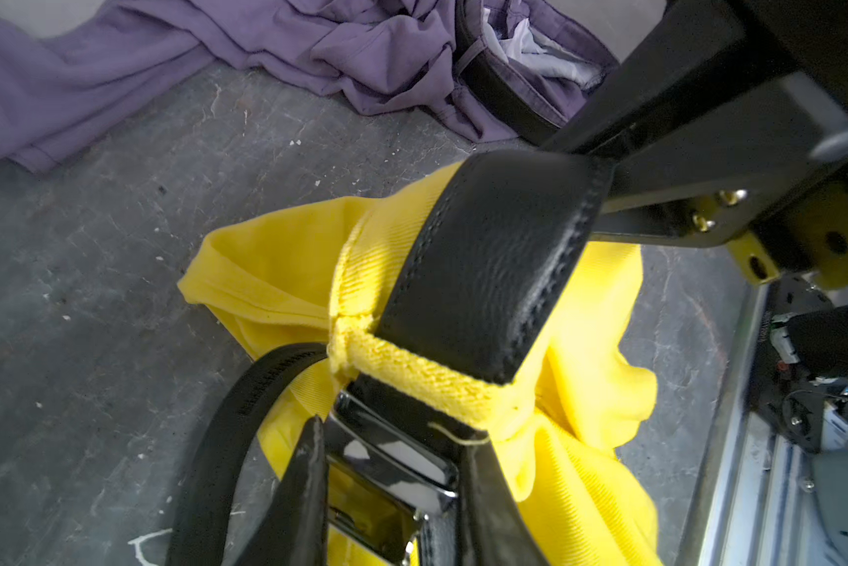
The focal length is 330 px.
Would a 40 cm advance of the TCP along its approach vector fall short of the purple garment seen at (19, 98)?
A: No
B: Yes
A

Need the vertical delta between the gripper's pointing axis and the purple garment seen at (19, 98) in end-effector coordinates.
A: down by 7 cm
B: up by 7 cm
B

The purple garment seen at (19, 98), left or right of the fingertips, and how much?
A: left by 31 cm
B: right by 31 cm
A

